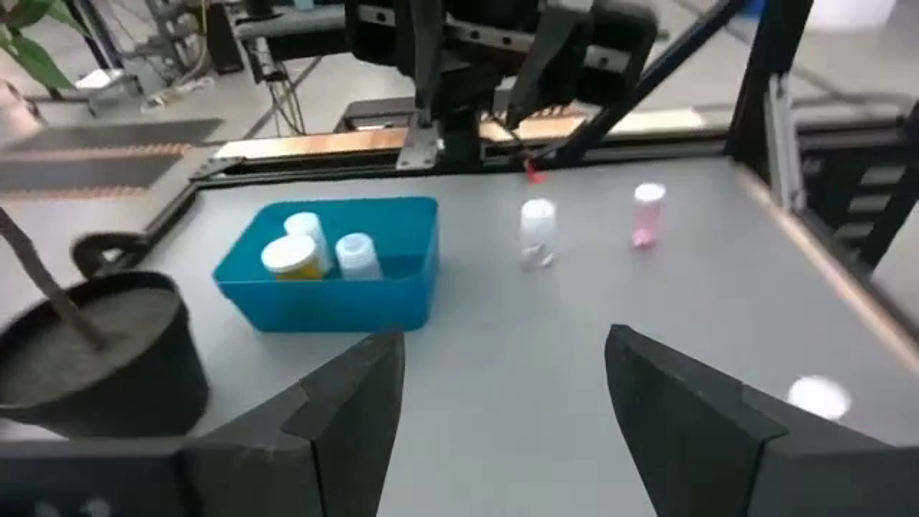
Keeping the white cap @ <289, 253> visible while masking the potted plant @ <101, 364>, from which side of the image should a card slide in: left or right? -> left
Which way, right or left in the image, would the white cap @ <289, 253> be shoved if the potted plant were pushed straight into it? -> right
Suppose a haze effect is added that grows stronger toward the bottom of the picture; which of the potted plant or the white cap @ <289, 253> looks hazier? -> the potted plant
